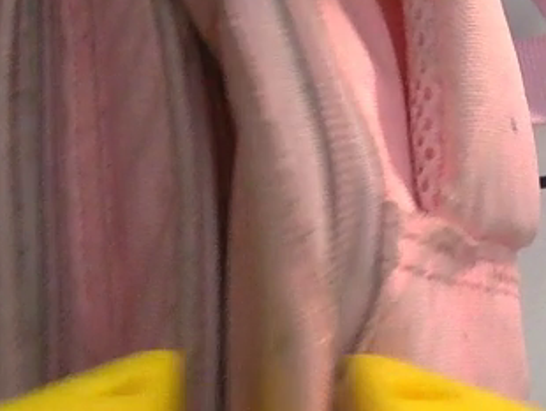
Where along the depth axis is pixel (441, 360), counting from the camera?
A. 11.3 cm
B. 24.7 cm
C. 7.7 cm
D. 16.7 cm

A

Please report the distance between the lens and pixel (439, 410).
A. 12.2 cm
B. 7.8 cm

B

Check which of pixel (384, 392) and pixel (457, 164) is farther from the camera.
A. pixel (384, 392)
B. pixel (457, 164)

B

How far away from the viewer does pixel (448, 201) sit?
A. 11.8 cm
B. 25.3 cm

A

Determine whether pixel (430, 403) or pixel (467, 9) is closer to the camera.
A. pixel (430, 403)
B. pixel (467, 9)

A

